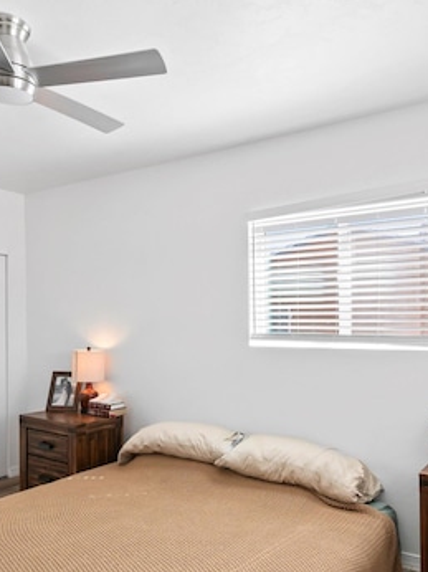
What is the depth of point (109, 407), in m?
3.818
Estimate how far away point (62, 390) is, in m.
4.105
